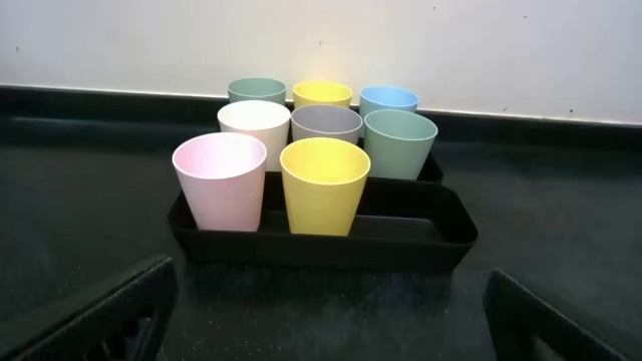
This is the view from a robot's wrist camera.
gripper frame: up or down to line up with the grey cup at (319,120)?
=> Shift down.
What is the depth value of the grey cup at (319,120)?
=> It's about 386mm away.
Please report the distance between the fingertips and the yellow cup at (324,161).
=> Something like 218mm.
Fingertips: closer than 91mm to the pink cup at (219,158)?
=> Nope.
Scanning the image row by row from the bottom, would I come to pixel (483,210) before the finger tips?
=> Nope.
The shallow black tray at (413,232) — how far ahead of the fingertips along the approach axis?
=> I'd say 213mm.
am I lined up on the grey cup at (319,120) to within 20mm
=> Nope.
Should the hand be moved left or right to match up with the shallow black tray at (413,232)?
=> Right!
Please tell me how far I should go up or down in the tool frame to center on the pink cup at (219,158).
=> Move 40mm down.
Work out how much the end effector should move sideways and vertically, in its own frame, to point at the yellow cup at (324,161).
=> You'd move 4mm left and 47mm down.
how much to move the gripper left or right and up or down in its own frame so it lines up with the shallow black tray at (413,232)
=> Go 90mm right and 123mm down.
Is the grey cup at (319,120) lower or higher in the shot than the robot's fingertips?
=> The grey cup at (319,120) is higher in the shot.
